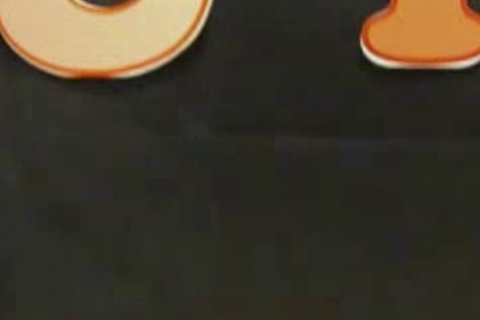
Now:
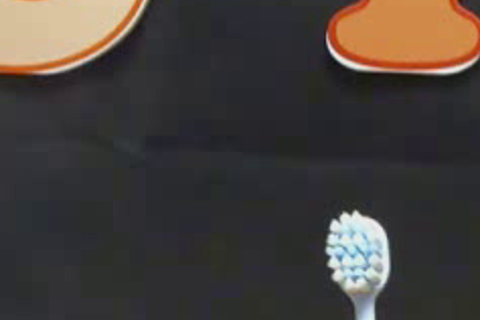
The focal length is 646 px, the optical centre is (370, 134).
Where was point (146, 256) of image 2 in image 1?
[213, 222]
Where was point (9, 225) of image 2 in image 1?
[97, 201]
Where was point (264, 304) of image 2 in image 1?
[314, 265]
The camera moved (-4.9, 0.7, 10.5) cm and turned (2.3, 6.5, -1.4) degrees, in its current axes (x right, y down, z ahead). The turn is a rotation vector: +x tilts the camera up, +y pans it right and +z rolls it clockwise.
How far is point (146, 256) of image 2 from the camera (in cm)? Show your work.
In image 1: (213, 222)
Lens distortion: too large to triangulate
Estimated depth: about 52.6 cm
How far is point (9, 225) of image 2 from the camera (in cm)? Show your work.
In image 1: (97, 201)
Lens distortion: too large to triangulate
Estimated depth: about 51.7 cm
